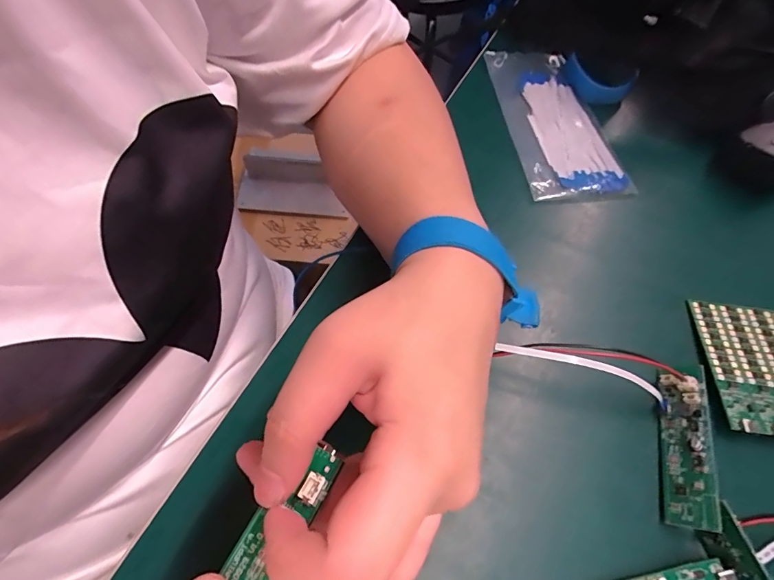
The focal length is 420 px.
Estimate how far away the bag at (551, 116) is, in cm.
34.0
